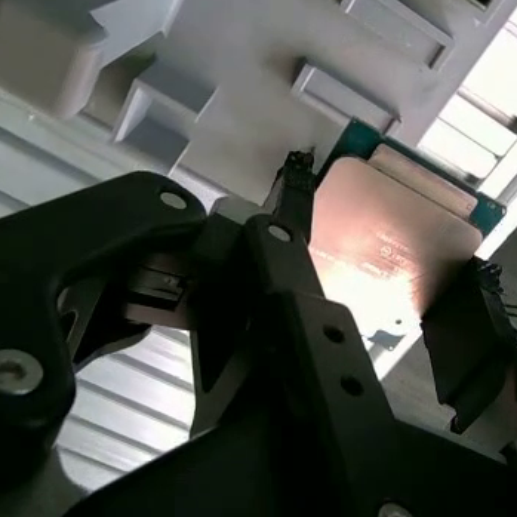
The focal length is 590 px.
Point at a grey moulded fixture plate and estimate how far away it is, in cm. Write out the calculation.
Pixel: (375, 8)
Endpoints: (384, 40), (408, 6)
Apparent size = sqrt((408 - 384)**2 + (40 - 6)**2) = 42 px
Actual size ~ 1.9 cm
Depth = focal length * actual size / apparent size = 590 * 1.9 / 42 = 26.7 cm
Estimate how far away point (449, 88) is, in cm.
30.7
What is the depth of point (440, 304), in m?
0.152
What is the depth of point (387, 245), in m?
0.144
